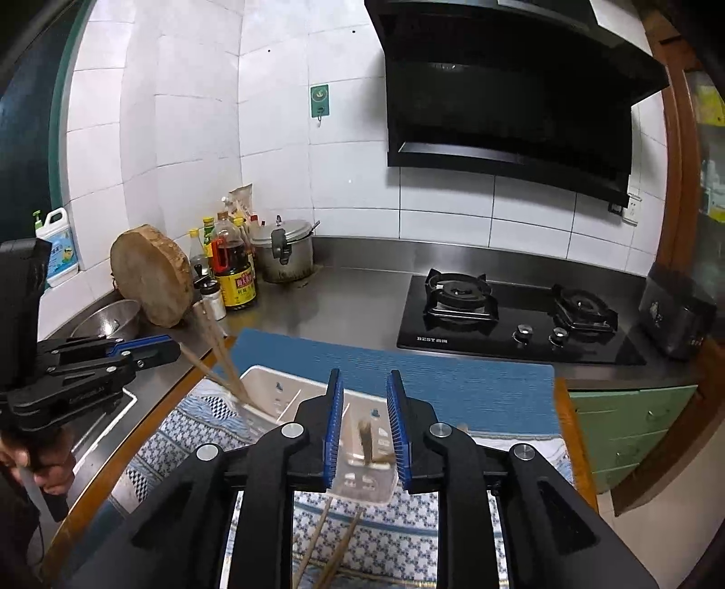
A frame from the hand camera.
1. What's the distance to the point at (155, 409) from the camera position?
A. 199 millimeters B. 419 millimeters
B
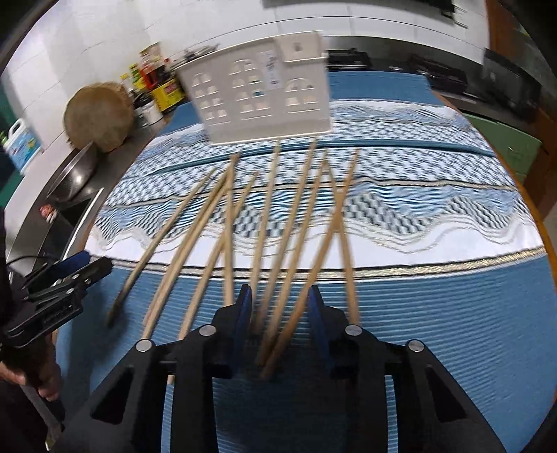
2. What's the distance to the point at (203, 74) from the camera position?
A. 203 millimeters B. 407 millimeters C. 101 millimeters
A
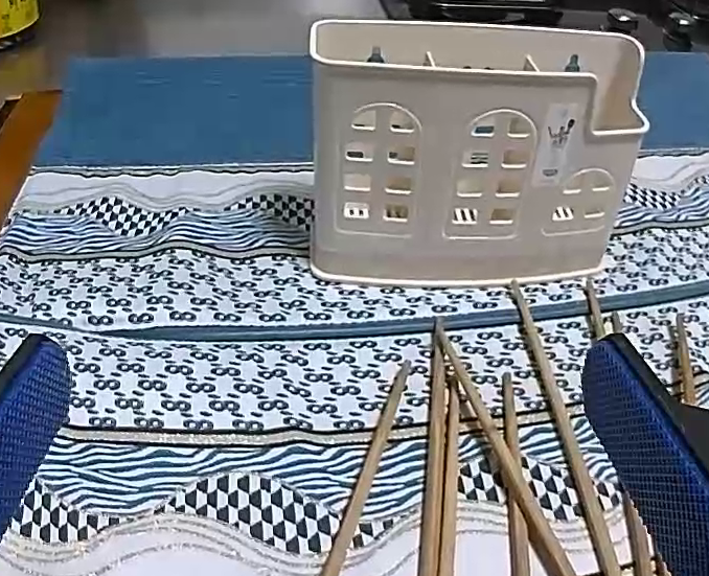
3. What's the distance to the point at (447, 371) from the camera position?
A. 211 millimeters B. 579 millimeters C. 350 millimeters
C
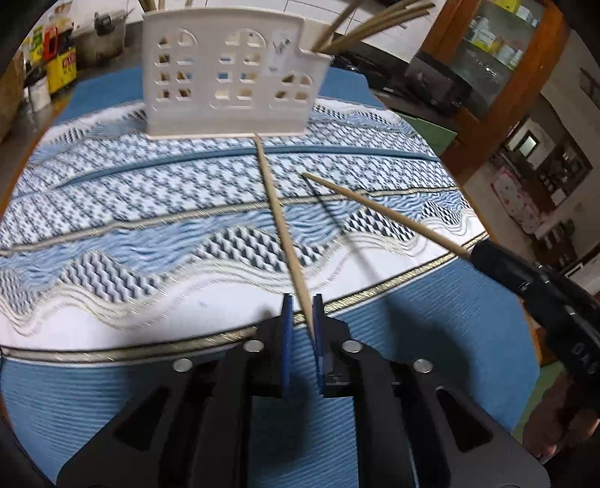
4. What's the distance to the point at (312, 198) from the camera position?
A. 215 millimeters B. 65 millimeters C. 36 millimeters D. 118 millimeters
A
